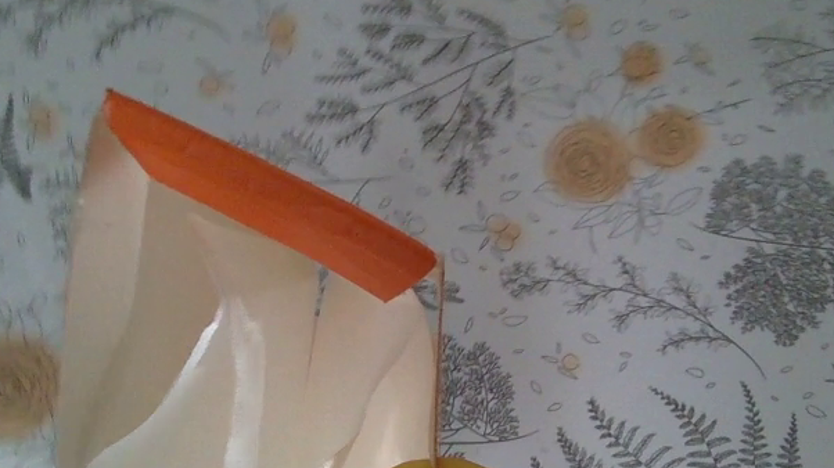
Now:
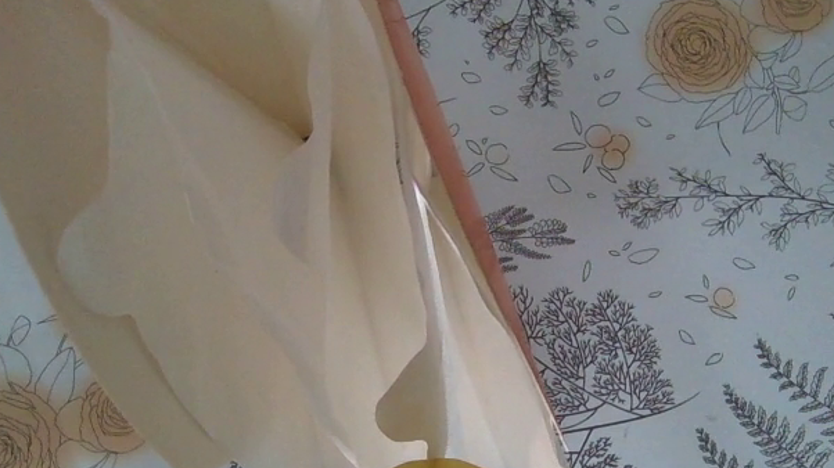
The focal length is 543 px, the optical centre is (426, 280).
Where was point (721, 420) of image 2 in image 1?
[551, 453]
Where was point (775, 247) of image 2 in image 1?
[617, 329]
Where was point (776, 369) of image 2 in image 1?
[600, 422]
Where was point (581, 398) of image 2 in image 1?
[447, 419]
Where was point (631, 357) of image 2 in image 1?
[491, 396]
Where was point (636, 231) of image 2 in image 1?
[512, 301]
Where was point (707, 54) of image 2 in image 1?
[592, 172]
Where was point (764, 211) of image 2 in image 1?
[613, 300]
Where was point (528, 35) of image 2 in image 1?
[456, 136]
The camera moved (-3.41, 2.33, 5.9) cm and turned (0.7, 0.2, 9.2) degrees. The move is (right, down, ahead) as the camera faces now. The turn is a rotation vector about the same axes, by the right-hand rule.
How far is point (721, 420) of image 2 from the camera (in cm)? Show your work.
In image 1: (551, 453)
Lens distortion: small
Corrected for the turn = (551, 453) rotated by (-0.7, -0.2, -9.2) degrees = (576, 438)
Disparity in x = 576 − 721 = -145 px
Pixels from centre = 576 − 426 = 150 px
Depth = (focal length × move right − pixels from centre × move ahead) ÷ disparity = (543 × (-3.41) − 150 × 5.9) ÷ (-145) = (-1851.63 − 885) ÷ (-145) = -2736.63 ÷ (-145) = 18.9 cm
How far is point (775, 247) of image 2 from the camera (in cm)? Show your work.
In image 1: (617, 329)
Lens distortion: small
Corrected for the turn = (617, 329) rotated by (-0.7, -0.2, -9.2) degrees = (621, 305)
Disparity in x = 621 − 775 = -154 px
Pixels from centre = 621 − 426 = 195 px
Depth = (focal length × move right − pixels from centre × move ahead) ÷ disparity = (543 × (-3.41) − 195 × 5.9) ÷ (-154) = (-1851.63 − 1150.5) ÷ (-154) = -3002.13 ÷ (-154) = 19.5 cm
